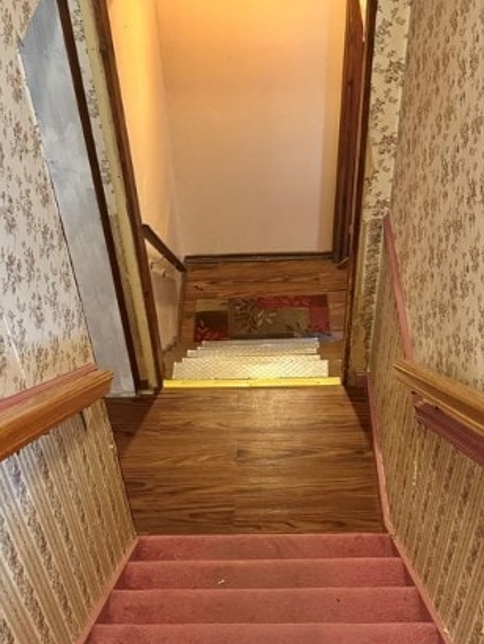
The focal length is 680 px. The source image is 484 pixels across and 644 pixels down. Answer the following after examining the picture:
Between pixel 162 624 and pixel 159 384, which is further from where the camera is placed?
pixel 159 384

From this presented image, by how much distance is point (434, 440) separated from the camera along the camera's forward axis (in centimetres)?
220

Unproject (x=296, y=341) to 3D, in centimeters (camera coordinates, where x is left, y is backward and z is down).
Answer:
(-43, -540, 16)

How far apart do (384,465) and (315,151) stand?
12.0ft

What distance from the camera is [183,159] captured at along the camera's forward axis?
20.5 ft

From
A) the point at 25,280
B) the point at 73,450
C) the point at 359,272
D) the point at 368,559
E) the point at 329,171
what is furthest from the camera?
the point at 329,171

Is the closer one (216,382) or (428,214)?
(428,214)

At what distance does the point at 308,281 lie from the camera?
6.31 m

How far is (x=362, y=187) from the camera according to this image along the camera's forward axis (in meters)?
3.33

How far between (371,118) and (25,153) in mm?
1789

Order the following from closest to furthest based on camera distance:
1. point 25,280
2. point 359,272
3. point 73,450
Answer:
1. point 25,280
2. point 73,450
3. point 359,272

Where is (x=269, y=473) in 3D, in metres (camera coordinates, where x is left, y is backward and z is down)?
(-0.15, -3.54, 0.80)

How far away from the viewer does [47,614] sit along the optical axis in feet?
5.55

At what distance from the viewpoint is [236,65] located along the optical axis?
18.8ft

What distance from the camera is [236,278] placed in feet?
21.3

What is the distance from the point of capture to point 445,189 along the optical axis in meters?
2.10

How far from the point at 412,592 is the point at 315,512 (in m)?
1.10

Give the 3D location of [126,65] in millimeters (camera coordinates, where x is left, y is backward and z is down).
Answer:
(636, -3820, -1414)

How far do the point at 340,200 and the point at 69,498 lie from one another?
443 centimetres

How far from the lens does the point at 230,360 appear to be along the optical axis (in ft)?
15.9

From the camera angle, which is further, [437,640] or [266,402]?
[266,402]

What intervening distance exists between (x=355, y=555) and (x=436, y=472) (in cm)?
83

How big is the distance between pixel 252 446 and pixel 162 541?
915 mm
